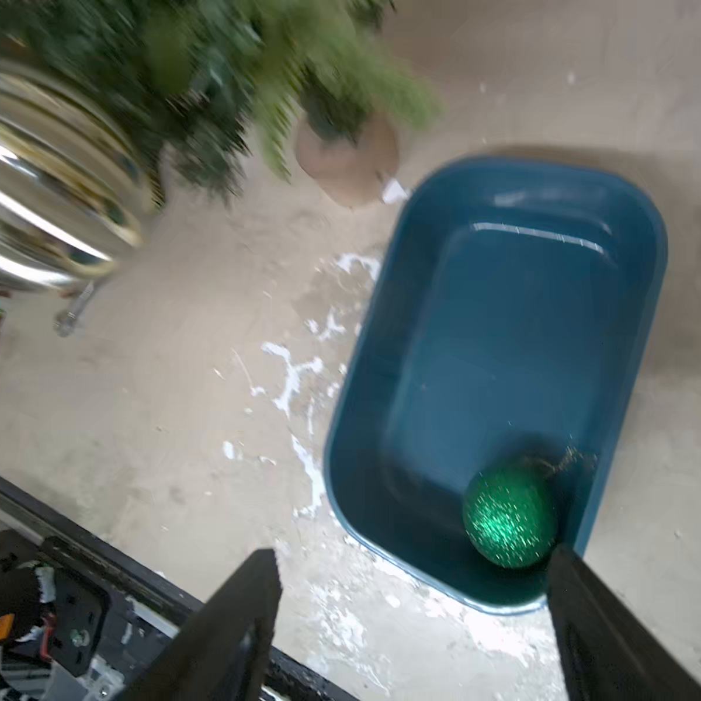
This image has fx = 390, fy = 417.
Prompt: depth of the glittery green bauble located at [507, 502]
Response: 0.229 m

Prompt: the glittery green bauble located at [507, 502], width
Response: 0.054 m

